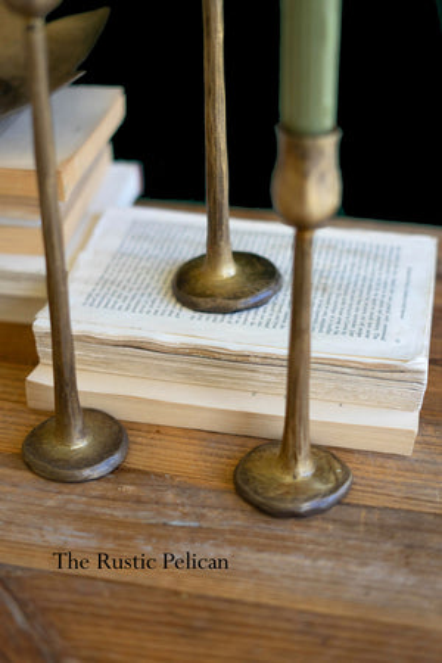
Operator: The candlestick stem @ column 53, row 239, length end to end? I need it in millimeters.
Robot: 184 mm
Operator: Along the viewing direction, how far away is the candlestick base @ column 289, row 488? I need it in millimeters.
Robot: 600 mm
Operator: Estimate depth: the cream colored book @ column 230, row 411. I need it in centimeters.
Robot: 64.3 cm
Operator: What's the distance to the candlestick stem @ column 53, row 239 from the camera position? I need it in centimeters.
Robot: 57.5 cm
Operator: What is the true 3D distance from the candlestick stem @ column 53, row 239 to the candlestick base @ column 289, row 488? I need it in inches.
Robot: 6.0 in
